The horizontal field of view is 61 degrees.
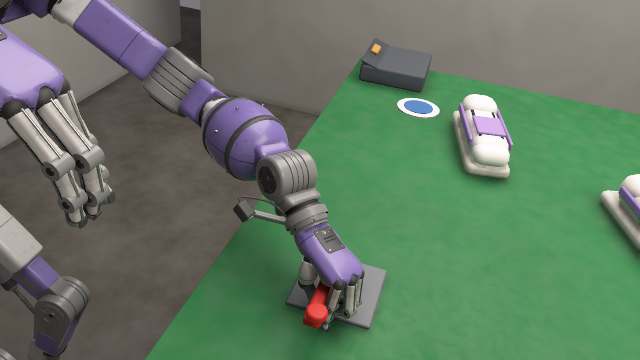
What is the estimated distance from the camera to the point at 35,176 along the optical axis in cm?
230.1

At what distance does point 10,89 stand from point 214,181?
208.5 centimetres

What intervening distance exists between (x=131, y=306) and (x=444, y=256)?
3.972 ft

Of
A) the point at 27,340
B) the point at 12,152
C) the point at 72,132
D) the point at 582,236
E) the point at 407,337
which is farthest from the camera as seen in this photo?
the point at 12,152

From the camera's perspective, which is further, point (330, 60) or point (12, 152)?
point (330, 60)

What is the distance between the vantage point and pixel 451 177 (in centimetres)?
115.0

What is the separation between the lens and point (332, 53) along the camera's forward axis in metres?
2.830

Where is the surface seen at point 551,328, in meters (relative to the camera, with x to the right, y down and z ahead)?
(0.349, 0.224, 0.820)

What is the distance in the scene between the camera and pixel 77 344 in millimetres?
1630

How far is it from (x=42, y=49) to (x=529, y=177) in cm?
229.3

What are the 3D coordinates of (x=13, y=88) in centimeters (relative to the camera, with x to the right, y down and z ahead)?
(-19.3, -5.7, 34.2)

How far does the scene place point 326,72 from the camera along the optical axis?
9.496ft

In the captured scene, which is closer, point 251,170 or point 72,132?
point 72,132

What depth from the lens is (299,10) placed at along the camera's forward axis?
9.070 feet

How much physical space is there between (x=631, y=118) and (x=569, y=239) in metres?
0.695

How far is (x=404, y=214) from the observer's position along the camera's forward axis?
3.356 feet

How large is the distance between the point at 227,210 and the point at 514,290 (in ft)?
5.024

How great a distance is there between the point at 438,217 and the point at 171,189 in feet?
5.106

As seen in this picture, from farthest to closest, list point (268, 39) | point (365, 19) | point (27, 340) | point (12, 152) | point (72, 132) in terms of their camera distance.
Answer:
point (268, 39) > point (365, 19) > point (12, 152) > point (27, 340) > point (72, 132)

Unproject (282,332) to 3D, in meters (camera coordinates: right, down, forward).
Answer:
(-0.052, 0.213, 0.761)

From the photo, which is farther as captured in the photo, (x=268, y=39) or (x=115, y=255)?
(x=268, y=39)

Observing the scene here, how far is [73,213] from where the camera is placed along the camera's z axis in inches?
14.95

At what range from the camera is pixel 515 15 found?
2.476 m
